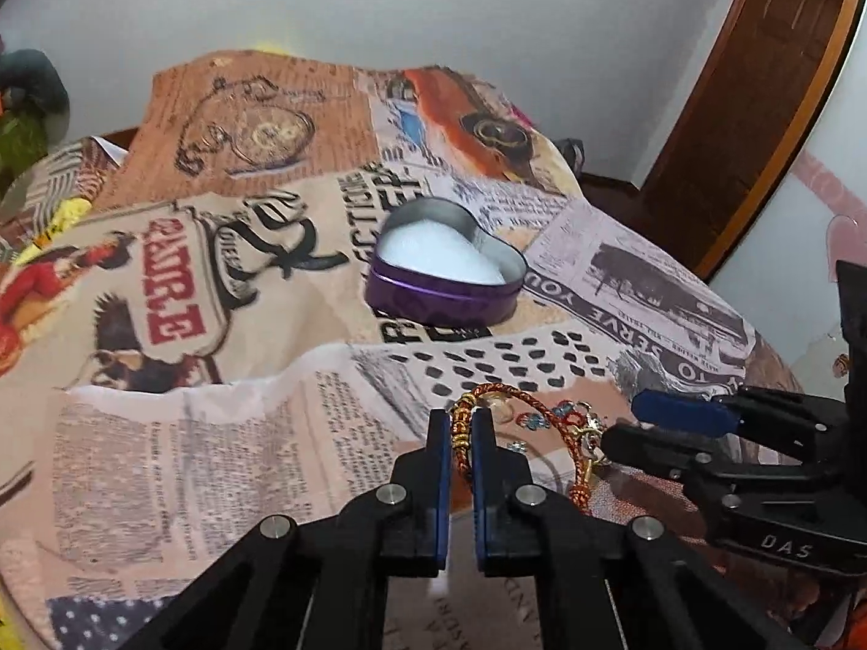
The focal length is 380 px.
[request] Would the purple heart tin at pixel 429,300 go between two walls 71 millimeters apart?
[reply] no
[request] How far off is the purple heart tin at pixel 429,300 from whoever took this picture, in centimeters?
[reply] 21.3 centimeters
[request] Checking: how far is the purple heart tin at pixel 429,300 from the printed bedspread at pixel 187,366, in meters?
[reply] 0.145 meters
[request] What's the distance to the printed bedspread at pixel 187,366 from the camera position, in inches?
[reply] 6.5 inches
